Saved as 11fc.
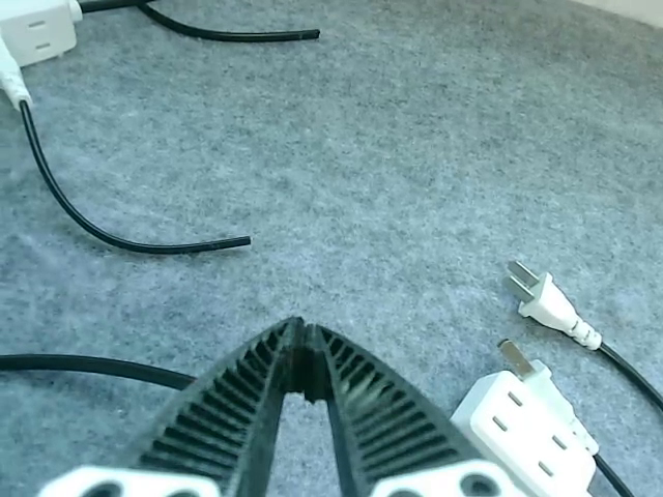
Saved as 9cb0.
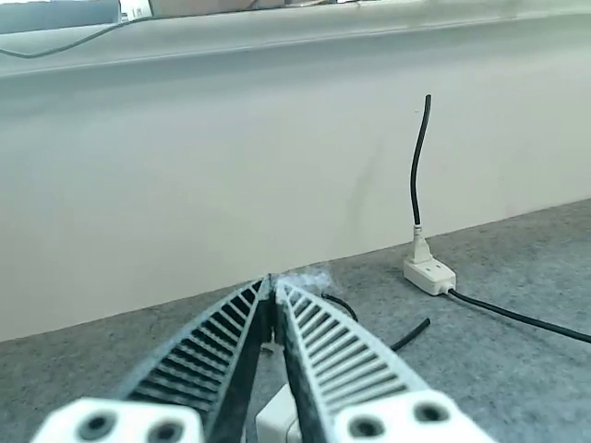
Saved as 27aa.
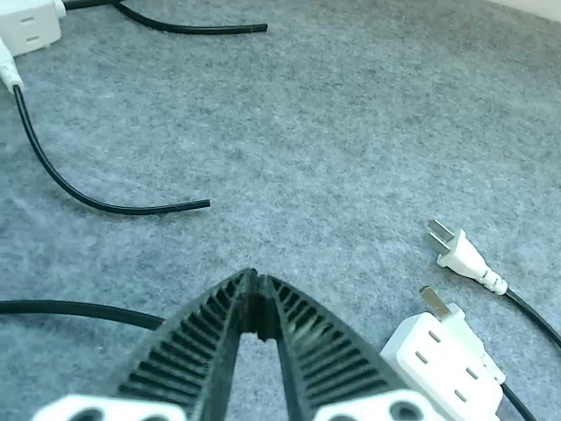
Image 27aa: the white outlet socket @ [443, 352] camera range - 17.9 centimeters
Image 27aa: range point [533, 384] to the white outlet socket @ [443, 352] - 6.5 centimeters
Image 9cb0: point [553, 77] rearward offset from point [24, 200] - 13.9 centimeters
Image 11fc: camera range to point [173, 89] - 24.4 centimeters
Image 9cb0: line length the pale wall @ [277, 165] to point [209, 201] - 8.5 centimeters
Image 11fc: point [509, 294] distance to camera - 23.0 centimeters
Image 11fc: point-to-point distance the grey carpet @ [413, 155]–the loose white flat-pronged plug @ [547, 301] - 10.6 centimeters
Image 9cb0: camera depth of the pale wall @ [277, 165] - 46.3 centimeters
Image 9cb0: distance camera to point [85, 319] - 44.4 centimeters
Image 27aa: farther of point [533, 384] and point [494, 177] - point [494, 177]
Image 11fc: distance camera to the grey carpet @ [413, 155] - 26.5 centimeters
